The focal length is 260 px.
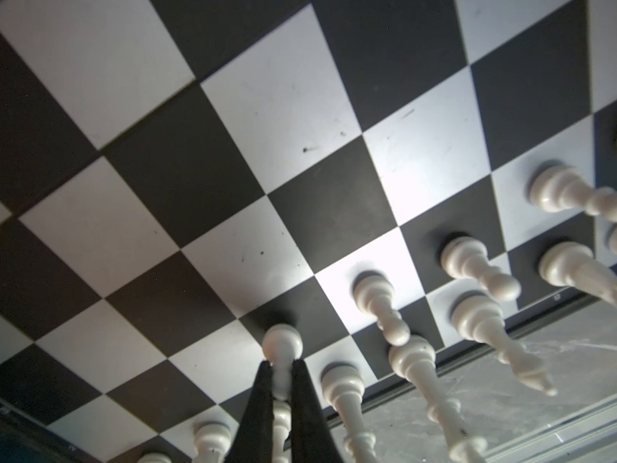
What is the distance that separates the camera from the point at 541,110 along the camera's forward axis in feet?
0.30

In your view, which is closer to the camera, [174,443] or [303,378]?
[303,378]

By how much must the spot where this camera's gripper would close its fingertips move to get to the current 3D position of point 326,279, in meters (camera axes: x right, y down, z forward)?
(0.017, -0.032, 0.009)

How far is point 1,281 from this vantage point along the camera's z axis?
8.0 cm

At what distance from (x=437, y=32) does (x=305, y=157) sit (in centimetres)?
4.9

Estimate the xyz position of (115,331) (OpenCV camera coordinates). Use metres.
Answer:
(-0.076, 0.037, 0.096)

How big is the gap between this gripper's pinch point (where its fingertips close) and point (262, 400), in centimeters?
2.2

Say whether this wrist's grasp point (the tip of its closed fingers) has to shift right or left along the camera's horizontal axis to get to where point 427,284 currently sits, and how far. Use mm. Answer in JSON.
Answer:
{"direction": "right", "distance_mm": 59}

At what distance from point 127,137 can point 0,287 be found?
0.234ft

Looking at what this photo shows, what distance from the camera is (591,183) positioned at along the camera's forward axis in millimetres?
108

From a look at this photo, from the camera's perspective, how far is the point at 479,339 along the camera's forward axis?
116 mm

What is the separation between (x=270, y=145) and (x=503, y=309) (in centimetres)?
12.5

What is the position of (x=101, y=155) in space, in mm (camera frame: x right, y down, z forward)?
(-62, -21, 71)

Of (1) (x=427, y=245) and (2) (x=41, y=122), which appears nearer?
(2) (x=41, y=122)

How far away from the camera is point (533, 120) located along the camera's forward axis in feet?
0.31

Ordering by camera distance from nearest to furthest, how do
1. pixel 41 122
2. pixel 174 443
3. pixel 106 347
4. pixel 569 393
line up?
pixel 41 122, pixel 106 347, pixel 174 443, pixel 569 393

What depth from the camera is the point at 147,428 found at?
121mm

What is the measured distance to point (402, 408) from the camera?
183 millimetres

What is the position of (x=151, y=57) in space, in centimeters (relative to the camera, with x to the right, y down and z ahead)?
(-4.2, -4.4, 6.5)

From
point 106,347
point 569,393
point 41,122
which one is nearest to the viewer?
point 41,122

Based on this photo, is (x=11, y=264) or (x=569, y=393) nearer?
(x=11, y=264)

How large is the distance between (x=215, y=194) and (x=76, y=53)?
4.9cm

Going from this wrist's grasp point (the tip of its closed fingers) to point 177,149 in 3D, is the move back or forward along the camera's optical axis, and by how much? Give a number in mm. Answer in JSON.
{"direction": "back", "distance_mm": 19}

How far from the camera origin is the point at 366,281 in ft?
0.34

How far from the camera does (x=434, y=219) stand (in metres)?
0.10

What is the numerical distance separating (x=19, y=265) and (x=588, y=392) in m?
0.34

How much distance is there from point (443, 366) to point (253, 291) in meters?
0.10
